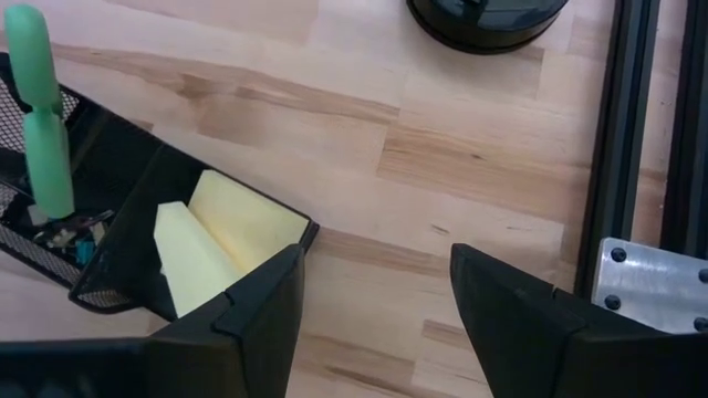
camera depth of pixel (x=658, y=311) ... 221 mm
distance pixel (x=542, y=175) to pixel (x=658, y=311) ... 109 mm
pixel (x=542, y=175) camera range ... 261 mm
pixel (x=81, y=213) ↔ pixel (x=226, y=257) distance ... 119 mm
